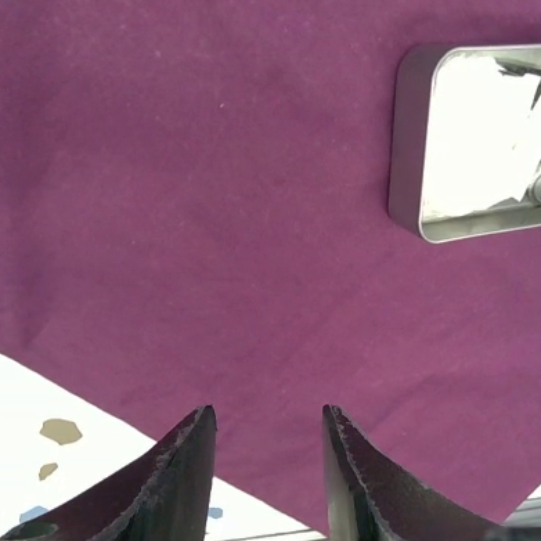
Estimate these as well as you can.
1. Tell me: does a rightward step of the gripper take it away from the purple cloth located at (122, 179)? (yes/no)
yes
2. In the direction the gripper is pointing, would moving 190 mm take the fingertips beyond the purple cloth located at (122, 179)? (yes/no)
yes
